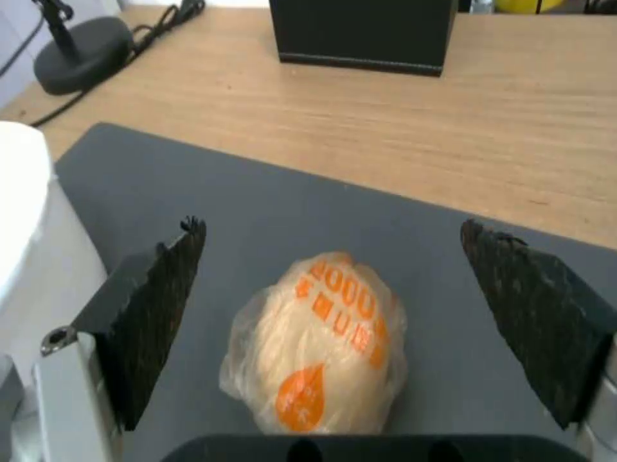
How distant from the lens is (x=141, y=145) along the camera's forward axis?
1.111ft

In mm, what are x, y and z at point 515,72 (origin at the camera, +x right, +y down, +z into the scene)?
(198, -114, 298)

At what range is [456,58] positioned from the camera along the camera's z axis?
1.066 ft

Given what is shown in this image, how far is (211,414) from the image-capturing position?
18.6cm

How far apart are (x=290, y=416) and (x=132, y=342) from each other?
8.8 cm

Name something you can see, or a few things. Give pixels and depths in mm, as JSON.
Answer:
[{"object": "wad", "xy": [321, 343], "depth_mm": 141}]

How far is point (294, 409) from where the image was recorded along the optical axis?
0.144 meters

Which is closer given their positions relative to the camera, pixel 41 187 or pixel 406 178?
pixel 41 187

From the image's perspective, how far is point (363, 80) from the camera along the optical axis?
13.13 inches

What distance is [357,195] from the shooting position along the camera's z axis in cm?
25.2

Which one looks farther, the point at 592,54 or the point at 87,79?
the point at 87,79

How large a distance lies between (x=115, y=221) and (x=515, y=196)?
334 millimetres

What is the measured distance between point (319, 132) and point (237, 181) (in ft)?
0.279

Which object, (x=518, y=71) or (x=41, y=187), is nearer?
(x=41, y=187)

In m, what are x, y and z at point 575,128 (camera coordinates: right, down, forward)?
(0.215, -0.062, 0.249)

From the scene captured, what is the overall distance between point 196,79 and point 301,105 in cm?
15.6

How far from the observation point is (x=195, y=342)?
211mm

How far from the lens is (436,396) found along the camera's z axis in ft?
0.558
